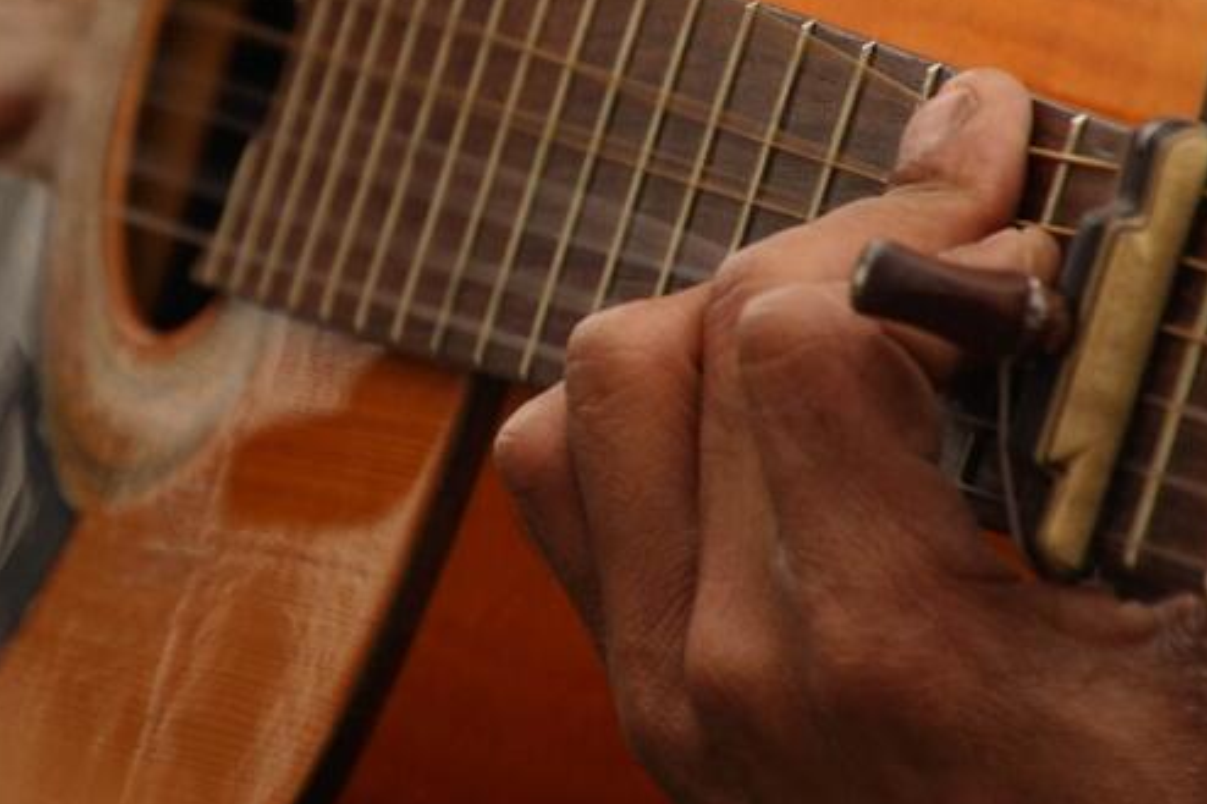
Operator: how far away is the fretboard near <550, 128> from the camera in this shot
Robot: around 681 millimetres
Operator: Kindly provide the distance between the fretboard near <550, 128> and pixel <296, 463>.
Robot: around 70 millimetres
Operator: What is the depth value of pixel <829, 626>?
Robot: around 590 millimetres
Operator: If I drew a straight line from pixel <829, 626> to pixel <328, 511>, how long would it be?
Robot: around 133 millimetres
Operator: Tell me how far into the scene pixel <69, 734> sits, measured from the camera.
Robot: around 763 millimetres
